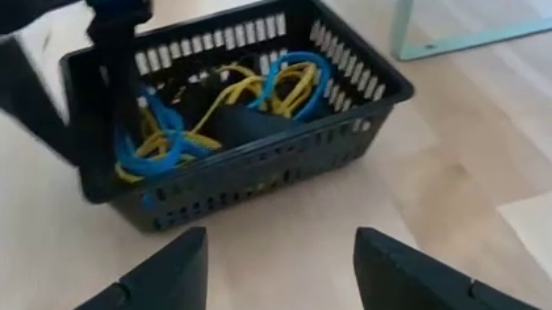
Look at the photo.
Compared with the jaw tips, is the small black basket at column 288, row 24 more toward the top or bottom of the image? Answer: Top.
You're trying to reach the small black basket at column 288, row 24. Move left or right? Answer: Right.
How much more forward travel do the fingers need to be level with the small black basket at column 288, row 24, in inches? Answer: 7.4 inches.
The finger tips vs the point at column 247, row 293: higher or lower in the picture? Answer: Higher.
